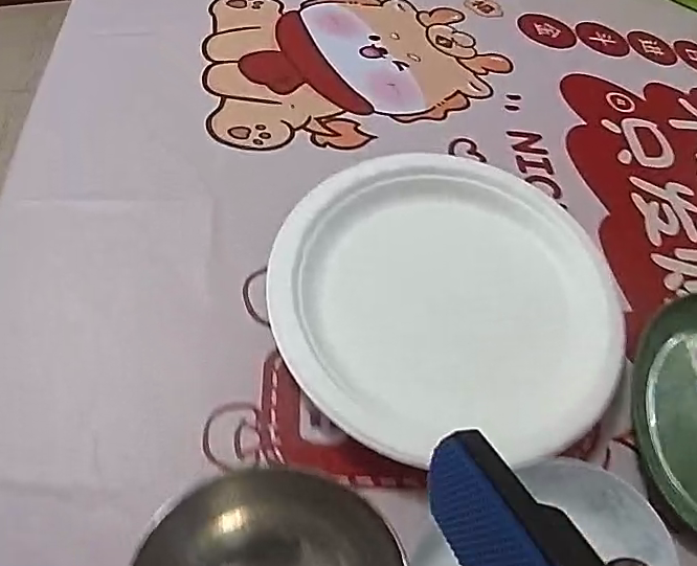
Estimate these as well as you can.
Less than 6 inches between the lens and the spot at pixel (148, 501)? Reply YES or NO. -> NO
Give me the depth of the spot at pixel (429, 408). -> ~14.5 inches
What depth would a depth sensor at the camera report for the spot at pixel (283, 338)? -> ~14.2 inches
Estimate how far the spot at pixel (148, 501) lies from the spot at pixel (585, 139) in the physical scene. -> ~17.2 inches
